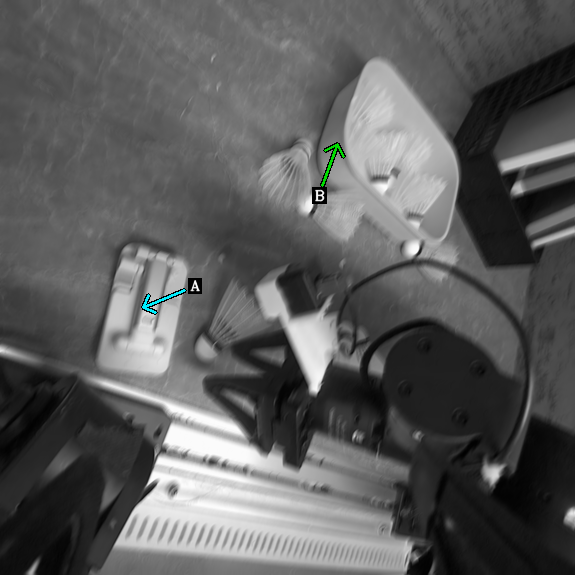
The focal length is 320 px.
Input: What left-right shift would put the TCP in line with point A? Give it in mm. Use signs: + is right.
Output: -104
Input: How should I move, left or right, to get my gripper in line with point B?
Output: right
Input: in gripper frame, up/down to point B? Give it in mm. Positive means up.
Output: 53
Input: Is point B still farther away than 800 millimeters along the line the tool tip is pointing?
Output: no
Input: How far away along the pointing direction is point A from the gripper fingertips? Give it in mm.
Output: 191
